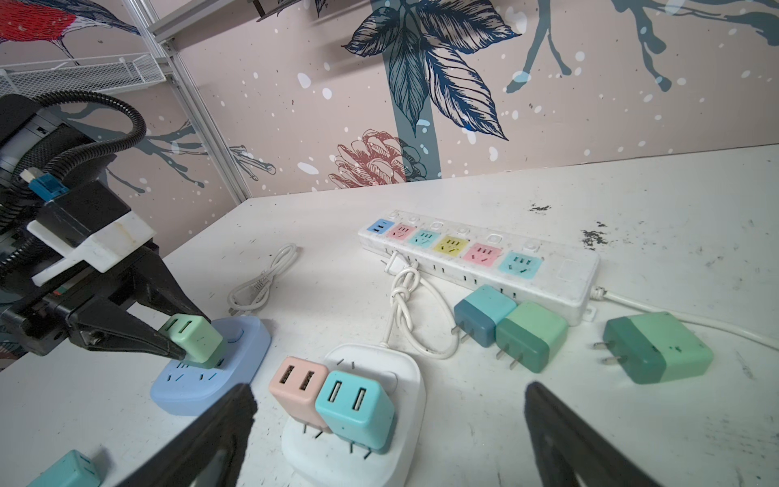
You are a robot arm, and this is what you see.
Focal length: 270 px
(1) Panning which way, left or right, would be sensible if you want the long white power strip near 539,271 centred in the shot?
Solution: right
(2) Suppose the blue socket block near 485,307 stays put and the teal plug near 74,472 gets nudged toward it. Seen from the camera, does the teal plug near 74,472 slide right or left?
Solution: right
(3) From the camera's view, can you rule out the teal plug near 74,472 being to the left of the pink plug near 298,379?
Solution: no
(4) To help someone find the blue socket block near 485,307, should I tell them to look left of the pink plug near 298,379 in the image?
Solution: no
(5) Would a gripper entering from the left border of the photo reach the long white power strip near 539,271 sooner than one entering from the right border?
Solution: no
